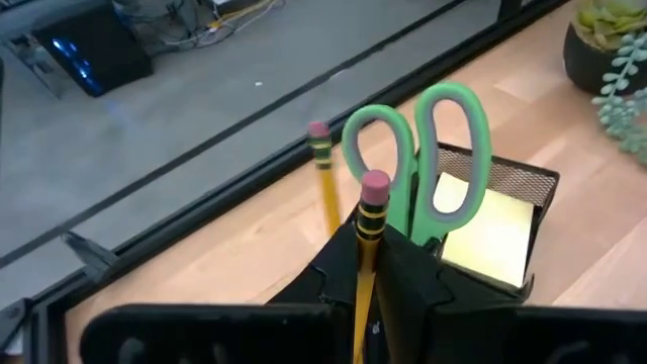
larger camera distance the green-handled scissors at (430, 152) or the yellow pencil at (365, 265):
green-handled scissors
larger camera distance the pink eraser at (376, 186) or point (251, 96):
point (251, 96)
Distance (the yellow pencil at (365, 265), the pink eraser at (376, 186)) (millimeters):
24
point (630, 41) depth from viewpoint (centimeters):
29
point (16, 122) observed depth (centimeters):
231
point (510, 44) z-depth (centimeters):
43
